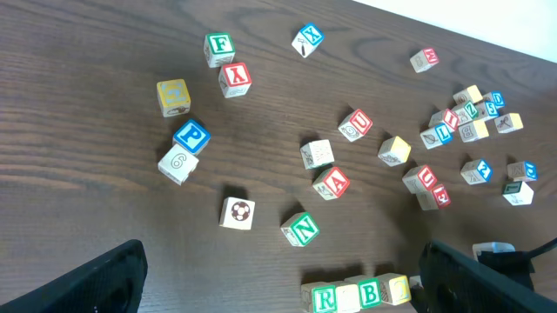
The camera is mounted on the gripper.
### Does the width of the pale block @ (238, 208) exceed 64mm?
No.

### Let's figure out how wide the yellow block @ (172, 92) is. Give it in millimetres.
31

### Give the depth of the yellow block @ (172, 92) relative to the camera. Give it in millimetres.
311

